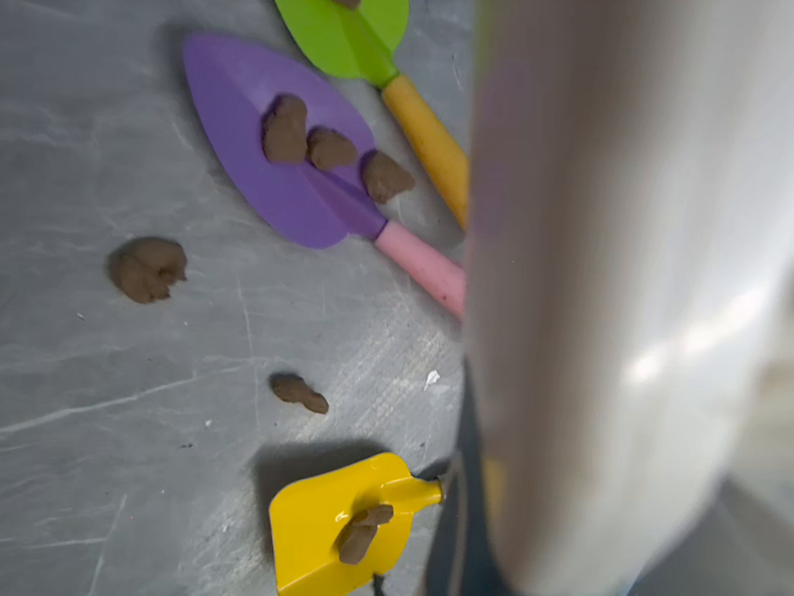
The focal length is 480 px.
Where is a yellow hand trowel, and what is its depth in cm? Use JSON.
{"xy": [315, 508], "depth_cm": 25.5}
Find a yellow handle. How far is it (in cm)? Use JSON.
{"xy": [438, 151], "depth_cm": 25.1}
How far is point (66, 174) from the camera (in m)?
0.198
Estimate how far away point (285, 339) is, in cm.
24.9
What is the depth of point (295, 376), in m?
0.253
